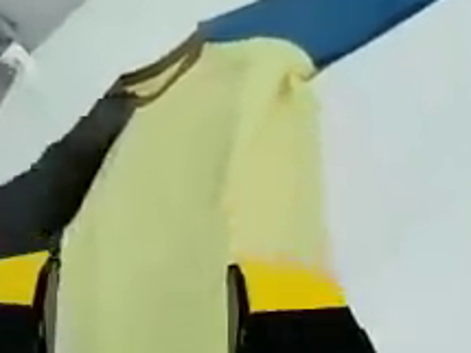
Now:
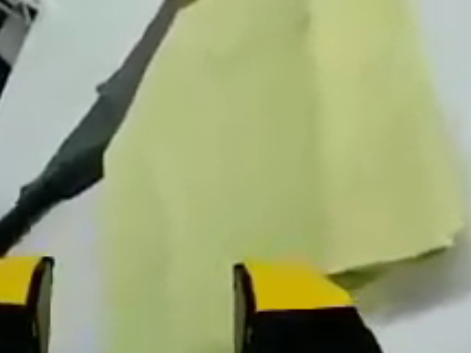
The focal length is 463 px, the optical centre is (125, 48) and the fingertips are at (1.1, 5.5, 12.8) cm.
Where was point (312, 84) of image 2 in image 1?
[227, 207]
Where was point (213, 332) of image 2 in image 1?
out of view
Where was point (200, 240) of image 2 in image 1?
[131, 314]
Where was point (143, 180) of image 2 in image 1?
[90, 257]
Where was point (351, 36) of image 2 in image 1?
[263, 171]
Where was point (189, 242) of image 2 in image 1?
[122, 314]
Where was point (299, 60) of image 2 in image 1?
[222, 184]
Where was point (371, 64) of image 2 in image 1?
[281, 200]
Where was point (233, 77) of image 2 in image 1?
[167, 187]
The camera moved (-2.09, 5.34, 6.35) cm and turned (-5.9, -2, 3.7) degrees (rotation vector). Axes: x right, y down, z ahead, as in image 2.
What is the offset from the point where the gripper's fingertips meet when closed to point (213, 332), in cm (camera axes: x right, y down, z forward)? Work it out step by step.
Same point in image 1: out of view, so can't triangulate
Estimated depth ≈ 19.9 cm
Right of the camera ≈ 4.4 cm
Down from the camera ≈ 14.3 cm
Offset = (right, down, depth) - fingertips = (4.4, 14.3, 19.9) - (1.1, 5.5, 12.8) = (3.3, 8.8, 7.1) cm
Between the fingers? no
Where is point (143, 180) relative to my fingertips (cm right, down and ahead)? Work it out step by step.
Same point in image 1: (90, 257)
Lens distortion: too large to triangulate
Estimated depth ≈ 35.6 cm
Right of the camera ≈ 1.4 cm
Down from the camera ≈ 10.5 cm
Offset = (right, down, depth) - fingertips = (1.4, 10.5, 35.6) - (1.1, 5.5, 12.8) = (0.3, 5.0, 22.8) cm
Between the fingers? no
